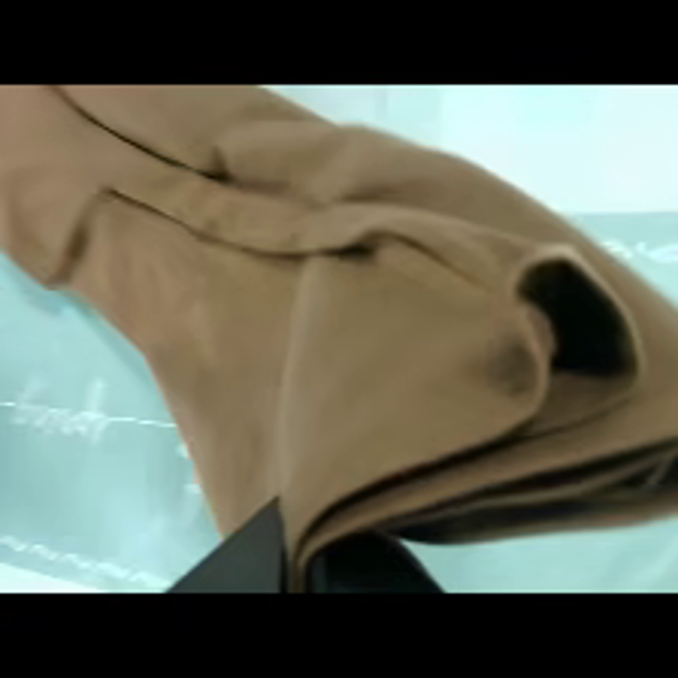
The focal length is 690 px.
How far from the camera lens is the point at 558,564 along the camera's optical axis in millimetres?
369

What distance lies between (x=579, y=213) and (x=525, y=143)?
0.046 m

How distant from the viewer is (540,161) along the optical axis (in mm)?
355

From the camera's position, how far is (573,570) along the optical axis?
366mm

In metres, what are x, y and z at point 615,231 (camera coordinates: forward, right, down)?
(0.342, 0.158, -0.072)

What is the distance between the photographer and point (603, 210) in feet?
1.129

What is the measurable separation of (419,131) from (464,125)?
0.025 meters

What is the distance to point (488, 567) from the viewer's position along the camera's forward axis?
38.5 centimetres

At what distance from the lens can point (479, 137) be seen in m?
0.367

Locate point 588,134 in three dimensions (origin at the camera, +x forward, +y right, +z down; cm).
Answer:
(34.4, 14.5, -12.0)

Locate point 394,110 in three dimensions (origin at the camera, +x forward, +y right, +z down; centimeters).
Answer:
(38.7, 5.6, -14.9)

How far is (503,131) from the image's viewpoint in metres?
0.362

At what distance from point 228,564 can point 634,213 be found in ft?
0.951

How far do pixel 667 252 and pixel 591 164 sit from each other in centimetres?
5.6

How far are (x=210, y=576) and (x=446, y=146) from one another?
1.006ft

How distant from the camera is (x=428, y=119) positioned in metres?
0.379

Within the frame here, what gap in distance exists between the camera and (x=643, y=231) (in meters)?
0.337
